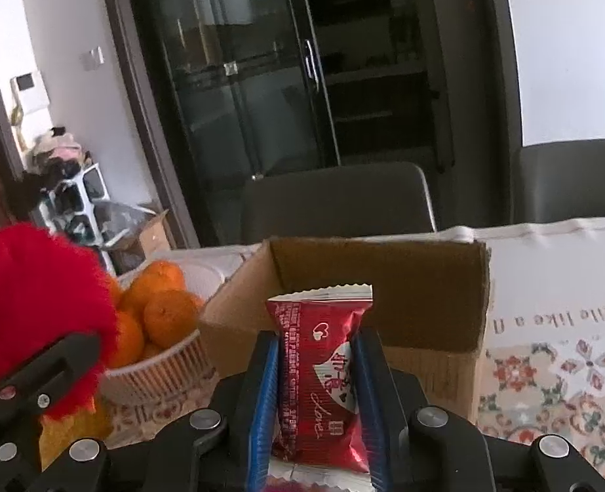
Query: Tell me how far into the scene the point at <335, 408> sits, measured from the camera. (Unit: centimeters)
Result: about 10.5 cm
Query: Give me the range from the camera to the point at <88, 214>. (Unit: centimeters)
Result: about 170.6 cm
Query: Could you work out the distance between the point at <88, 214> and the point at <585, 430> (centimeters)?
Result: about 193.1 cm
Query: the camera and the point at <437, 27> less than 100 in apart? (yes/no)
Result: yes
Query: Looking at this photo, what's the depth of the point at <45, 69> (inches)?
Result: about 63.0 in
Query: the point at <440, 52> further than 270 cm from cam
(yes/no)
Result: no
